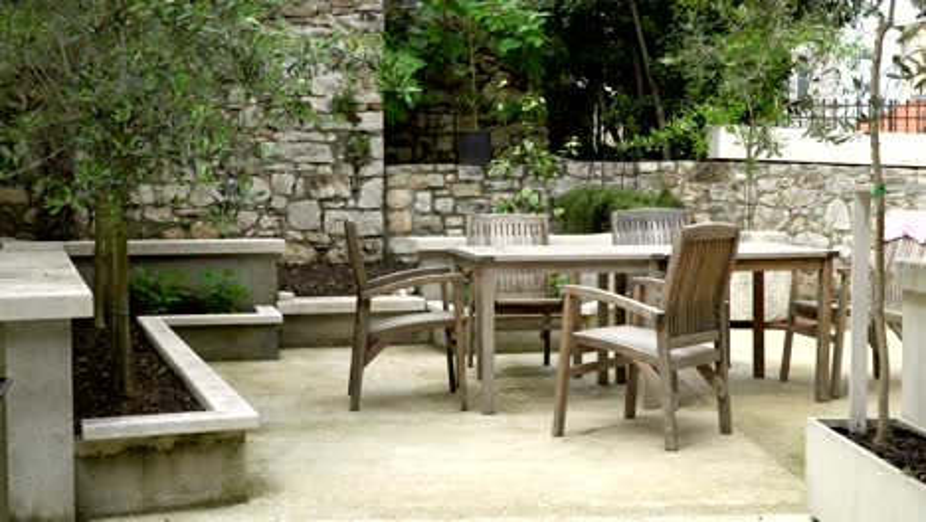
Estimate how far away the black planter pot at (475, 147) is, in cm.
1051.6
